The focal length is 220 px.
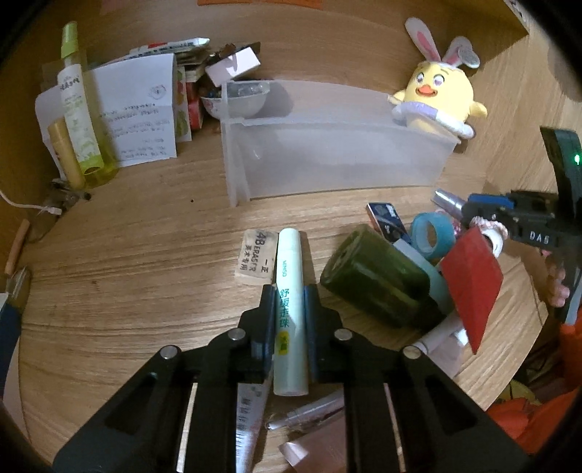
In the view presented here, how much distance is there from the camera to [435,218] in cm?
14.7

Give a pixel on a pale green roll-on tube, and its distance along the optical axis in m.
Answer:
(289,255), 0.137 m

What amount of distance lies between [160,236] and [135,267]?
34 mm

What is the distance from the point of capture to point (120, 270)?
134mm

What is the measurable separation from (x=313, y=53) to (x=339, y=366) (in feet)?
1.441

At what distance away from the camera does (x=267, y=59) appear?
0.295m

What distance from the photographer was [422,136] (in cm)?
17.8

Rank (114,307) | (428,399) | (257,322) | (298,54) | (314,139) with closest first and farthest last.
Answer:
(428,399)
(257,322)
(114,307)
(314,139)
(298,54)

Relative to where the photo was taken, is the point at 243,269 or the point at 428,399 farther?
the point at 243,269

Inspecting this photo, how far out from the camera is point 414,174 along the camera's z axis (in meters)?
0.221

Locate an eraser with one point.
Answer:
(255,260)

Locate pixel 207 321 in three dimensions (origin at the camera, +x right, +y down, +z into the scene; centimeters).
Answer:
(-5.1, 5.2, 12.2)

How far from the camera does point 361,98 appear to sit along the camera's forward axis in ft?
0.929

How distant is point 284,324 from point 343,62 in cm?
44.5

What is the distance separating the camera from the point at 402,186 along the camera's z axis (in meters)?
0.236

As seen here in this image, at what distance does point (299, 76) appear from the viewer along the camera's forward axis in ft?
1.095

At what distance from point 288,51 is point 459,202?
13.92 inches

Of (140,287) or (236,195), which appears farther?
(236,195)

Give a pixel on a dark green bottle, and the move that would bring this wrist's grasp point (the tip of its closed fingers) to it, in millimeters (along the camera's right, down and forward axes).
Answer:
[378, 277], offset (43, -15, -28)

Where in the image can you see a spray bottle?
(76, 109)

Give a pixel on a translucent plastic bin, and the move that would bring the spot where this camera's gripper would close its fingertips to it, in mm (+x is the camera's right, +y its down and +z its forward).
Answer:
[327,171], offset (33, -92, 61)

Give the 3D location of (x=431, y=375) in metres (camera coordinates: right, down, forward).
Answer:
(0.044, 0.044, 0.050)
